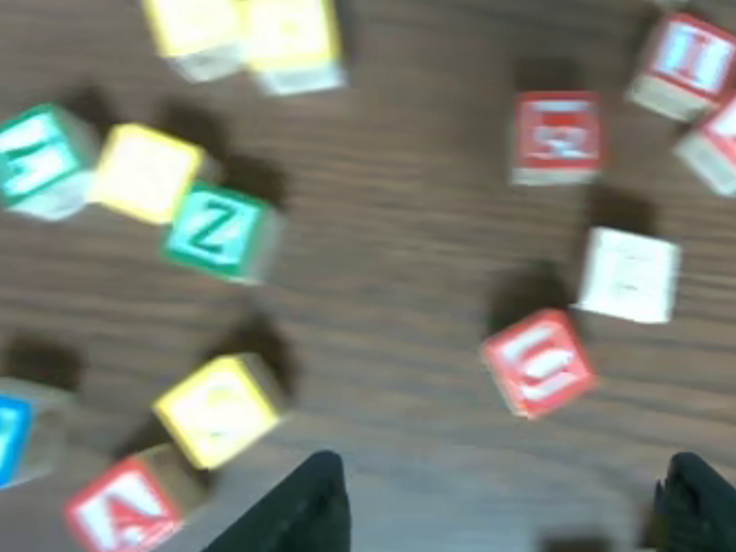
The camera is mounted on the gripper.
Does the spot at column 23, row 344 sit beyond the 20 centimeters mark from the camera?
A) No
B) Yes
B
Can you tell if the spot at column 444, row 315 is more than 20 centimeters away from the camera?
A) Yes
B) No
A
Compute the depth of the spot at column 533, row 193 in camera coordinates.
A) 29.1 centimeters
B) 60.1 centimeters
A
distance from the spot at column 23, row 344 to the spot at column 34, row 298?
1.8 centimeters
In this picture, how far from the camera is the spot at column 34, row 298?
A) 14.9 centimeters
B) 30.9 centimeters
B
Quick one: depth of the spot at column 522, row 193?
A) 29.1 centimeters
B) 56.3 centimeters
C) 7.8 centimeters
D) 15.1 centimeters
A
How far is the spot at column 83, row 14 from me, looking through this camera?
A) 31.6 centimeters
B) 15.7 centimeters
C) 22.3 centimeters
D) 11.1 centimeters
A
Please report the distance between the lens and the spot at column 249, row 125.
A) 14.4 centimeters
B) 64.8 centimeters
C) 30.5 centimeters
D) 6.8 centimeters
C
